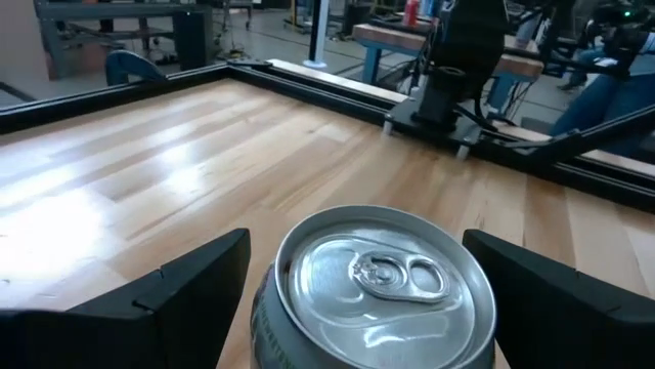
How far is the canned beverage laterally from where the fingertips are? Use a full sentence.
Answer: In the left-right direction, the canned beverage is displaced from the claw by 0.1 cm right.
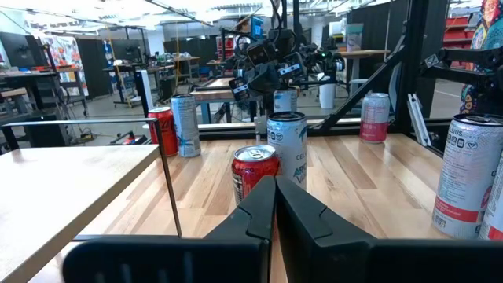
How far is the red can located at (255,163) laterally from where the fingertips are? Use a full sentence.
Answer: In the left-right direction, the red can located at (255,163) is displaced from the claw by 0.8 cm left.
